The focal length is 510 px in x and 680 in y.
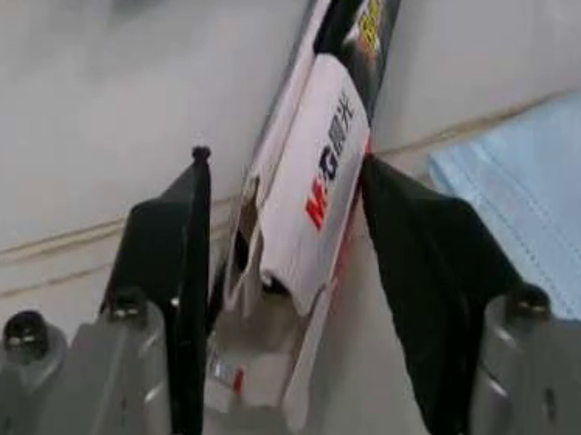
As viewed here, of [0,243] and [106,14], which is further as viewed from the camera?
[106,14]

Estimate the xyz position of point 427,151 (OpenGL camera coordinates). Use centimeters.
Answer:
(4.0, 1.5, -15.3)

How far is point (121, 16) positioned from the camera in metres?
0.194

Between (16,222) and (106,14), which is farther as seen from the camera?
(106,14)

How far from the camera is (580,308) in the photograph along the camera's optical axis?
124 mm

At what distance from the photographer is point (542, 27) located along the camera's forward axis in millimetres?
170

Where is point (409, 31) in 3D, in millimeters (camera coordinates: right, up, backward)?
(40, 48, -175)

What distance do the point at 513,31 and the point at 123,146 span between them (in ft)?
0.427

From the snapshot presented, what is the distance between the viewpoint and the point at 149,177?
14.9 cm

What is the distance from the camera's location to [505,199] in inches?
5.46

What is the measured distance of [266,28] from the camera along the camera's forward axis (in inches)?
7.13

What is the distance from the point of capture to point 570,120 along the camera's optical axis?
5.83 inches

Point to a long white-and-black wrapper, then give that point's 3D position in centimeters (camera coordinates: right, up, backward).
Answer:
[331, 135], at (1.1, 1.7, -14.4)

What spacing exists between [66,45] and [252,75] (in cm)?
7.8

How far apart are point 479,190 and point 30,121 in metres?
0.145

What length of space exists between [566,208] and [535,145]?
17 mm

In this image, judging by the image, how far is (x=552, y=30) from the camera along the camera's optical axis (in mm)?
169
